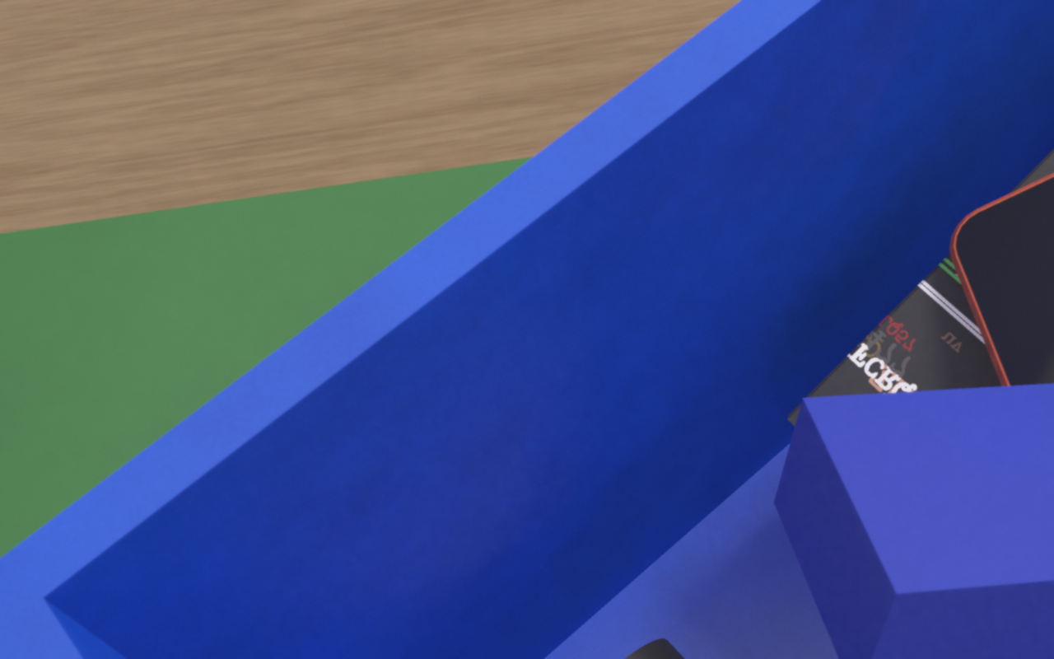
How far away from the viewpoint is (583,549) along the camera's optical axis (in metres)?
0.373

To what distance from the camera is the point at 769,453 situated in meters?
0.435

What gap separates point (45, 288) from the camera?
1.702ft

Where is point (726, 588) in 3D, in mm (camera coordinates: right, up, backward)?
(64, -83, -421)

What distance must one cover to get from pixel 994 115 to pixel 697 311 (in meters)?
0.116

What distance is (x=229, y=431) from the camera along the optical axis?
0.223m

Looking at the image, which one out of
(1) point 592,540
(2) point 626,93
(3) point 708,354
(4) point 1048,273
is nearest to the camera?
(2) point 626,93

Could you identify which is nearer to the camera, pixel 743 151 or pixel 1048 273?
pixel 743 151

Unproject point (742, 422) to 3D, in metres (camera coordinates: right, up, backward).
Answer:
(0.065, -0.028, -0.394)

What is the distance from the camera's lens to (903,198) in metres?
0.360

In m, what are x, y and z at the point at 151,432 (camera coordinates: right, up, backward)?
(-0.138, -0.038, -0.480)

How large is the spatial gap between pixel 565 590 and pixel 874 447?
16.1 centimetres

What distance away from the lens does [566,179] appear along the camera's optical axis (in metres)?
0.241

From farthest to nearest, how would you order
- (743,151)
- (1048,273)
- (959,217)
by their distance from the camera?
1. (959,217)
2. (1048,273)
3. (743,151)

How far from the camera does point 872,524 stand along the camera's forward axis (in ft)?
0.751

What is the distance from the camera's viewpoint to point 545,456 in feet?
1.021

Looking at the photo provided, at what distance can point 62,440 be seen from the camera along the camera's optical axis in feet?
1.585

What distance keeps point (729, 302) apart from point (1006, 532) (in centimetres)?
11.0

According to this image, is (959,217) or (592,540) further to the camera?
(959,217)

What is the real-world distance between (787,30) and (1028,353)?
0.103m

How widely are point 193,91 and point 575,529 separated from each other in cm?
68.7

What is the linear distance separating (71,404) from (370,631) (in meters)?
0.229

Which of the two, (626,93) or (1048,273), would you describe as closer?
(626,93)
